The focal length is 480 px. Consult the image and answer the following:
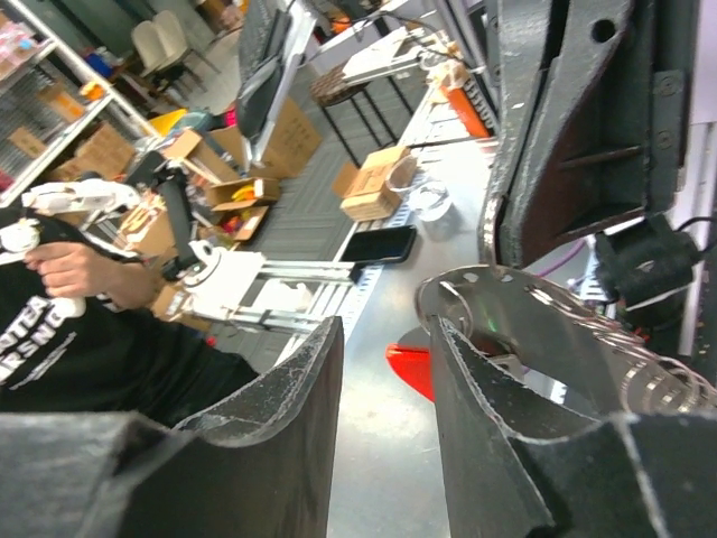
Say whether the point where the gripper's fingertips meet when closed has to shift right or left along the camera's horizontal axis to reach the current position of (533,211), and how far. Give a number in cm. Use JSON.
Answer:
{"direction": "right", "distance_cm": 4.2}

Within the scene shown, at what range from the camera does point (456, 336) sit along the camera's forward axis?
0.401ft

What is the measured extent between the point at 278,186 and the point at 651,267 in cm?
280.1

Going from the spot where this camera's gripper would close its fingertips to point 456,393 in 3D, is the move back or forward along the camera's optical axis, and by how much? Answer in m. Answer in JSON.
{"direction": "back", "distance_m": 0.059}

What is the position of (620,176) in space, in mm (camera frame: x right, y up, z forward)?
(95, 34, 168)

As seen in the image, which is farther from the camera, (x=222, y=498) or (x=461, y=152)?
(x=461, y=152)

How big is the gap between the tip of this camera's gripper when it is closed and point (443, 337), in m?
0.03

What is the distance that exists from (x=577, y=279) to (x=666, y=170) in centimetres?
47.2

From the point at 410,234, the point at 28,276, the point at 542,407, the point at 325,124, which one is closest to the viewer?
the point at 542,407

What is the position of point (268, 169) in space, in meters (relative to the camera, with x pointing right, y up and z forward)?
(-0.564, 0.628, 3.103)

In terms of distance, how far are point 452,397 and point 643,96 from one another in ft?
0.43

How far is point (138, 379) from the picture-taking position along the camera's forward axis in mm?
1019

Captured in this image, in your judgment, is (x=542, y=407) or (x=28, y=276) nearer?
(x=542, y=407)

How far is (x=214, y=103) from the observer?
4.50 metres

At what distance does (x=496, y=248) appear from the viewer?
134 mm

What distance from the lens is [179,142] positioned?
10.188 feet

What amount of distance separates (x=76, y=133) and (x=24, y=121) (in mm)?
289

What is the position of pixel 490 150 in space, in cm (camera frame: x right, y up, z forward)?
(24.0, 21.5, 86.2)

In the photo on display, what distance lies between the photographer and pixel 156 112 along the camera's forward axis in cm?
481.1

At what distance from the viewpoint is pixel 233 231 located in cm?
290.1

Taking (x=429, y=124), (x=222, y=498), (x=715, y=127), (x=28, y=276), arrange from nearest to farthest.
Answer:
(x=222, y=498) → (x=715, y=127) → (x=28, y=276) → (x=429, y=124)

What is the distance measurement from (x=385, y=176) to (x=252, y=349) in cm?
146.0

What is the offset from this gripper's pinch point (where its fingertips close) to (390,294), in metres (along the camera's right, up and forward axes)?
(0.044, -0.023, 0.630)

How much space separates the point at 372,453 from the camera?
0.62 meters

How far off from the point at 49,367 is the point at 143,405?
0.626 feet

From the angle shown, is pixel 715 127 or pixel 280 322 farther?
pixel 280 322

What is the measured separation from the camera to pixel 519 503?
0.05 metres
